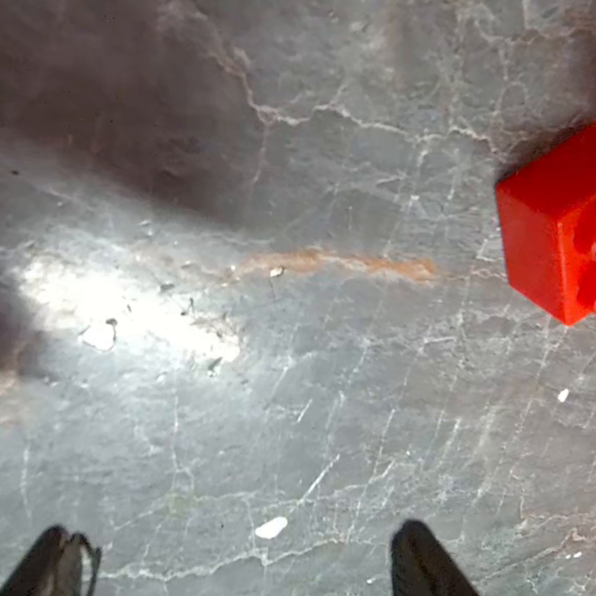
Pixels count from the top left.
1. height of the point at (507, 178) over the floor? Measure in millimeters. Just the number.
0
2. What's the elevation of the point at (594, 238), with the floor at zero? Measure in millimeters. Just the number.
22
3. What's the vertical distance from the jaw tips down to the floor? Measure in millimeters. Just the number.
41
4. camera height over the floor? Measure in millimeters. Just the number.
100
